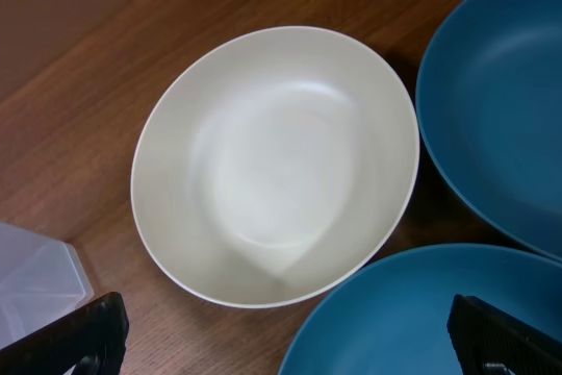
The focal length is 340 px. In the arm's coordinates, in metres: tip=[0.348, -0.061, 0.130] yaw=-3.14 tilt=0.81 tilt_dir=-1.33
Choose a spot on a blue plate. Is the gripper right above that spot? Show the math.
Blue plate: at (373, 331)
Going straight down, the gripper lands at: (342, 310)
Error right in the image ≈ 0.014 m
Error up in the image ≈ -0.012 m
Image right, in the arm's axes = (cos(yaw), sin(yaw)) = (cos(-3.14), sin(-3.14)) = (-1.000, -0.002)
Image up, in the arm's axes = (-sin(yaw), cos(yaw)) = (0.002, -1.000)
Move = error right · image right + error up · image up = 0.014 · (-1.000, -0.002) + (-0.012) · (0.002, -1.000) = (-0.014, 0.012) m
New position = tip + move = (0.348, -0.061) + (-0.014, 0.012) = (0.334, -0.049) m
Length of the move = √((-0.014)² + 0.012²) = 0.018 m
Lined up (within 0.02 m)? 0.018 < 0.02, so yes
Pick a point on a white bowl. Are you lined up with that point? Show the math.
White bowl: at (277, 152)
Going straight down, the gripper lands at: (342, 310)
Error right in the image ≈ -0.054 m
Error up in the image ≈ 0.121 m
Image right, in the arm's axes = (cos(yaw), sin(yaw)) = (cos(-3.14), sin(-3.14)) = (-1.000, -0.002)
Image up, in the arm's axes = (-sin(yaw), cos(yaw)) = (0.002, -1.000)
Move = error right · image right + error up · image up = -0.054 · (-1.000, -0.002) + 0.121 · (0.002, -1.000) = (0.054, -0.121) m
New position = tip + move = (0.348, -0.061) + (0.054, -0.121) = (0.402, -0.182) m
Length of the move = √(0.054² + (-0.121)²) = 0.133 m
Lined up (within 0.02 m)? 0.133 ≥ 0.02, so no
